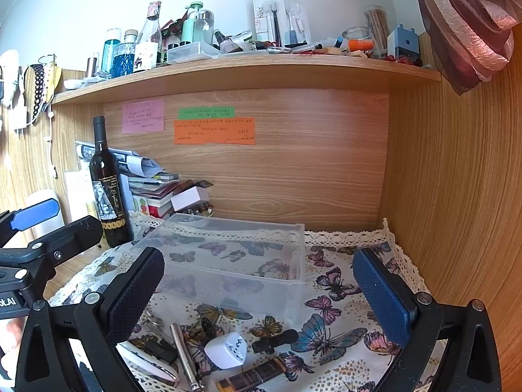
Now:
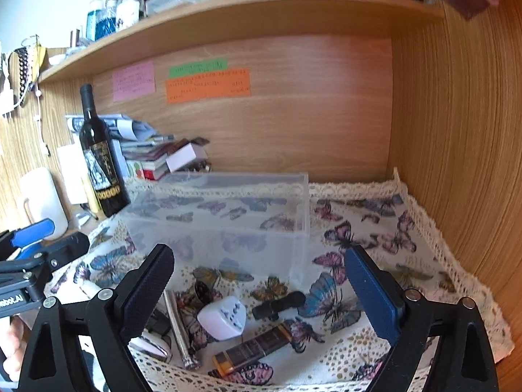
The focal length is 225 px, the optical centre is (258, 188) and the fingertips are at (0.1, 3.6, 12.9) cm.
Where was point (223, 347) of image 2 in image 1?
[226, 374]
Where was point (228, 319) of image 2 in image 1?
[232, 351]
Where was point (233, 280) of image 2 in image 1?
[234, 318]
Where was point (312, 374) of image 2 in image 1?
out of view
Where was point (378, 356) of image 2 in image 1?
[360, 385]
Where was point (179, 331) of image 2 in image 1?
[186, 360]
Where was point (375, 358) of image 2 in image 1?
[358, 386]
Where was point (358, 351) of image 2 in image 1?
[342, 380]
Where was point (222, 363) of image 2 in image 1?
[226, 388]
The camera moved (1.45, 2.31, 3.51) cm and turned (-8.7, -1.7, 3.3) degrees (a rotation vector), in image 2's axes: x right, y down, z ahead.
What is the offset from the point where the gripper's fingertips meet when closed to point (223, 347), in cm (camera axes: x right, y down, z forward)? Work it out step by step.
Match in image 1: (226, 374)
Lens distortion: too large to triangulate
Estimated depth ~ 17.5 cm
Right of the camera ~ -3.4 cm
Down from the camera ~ 15.3 cm
From the fingertips = (right, down, depth) - fingertips = (-3.4, 15.3, 17.5) - (0.1, 3.6, 12.9) = (-3.5, 11.7, 4.6) cm
Is that point where the fingertips would close? no
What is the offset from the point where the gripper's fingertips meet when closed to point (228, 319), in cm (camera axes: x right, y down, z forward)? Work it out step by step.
Match in image 1: (232, 351)
Lens distortion: noticeable, but triangulation still works here
With the camera's turn undone = (232, 351) rotated by (8.7, 1.7, -3.3) degrees = (248, 304)
Parallax in x = 248 - 228 = 20 px
Pixels from centre = 248 - 258 = -10 px
Depth = (focal length * move right - pixels from centre * move ahead) / parallax = (225 * 1.45 - (-10) * 3.51) / 20 = (326.25 - (-35.1)) / 20 = 361.35 / 20 = 18.1 cm
Right of the camera ~ -2.8 cm
Down from the camera ~ 12.1 cm
From the fingertips = (right, down, depth) - fingertips = (-2.8, 12.1, 18.1) - (0.1, 3.6, 12.9) = (-2.9, 8.5, 5.2) cm
Is that point where the fingertips would close? no
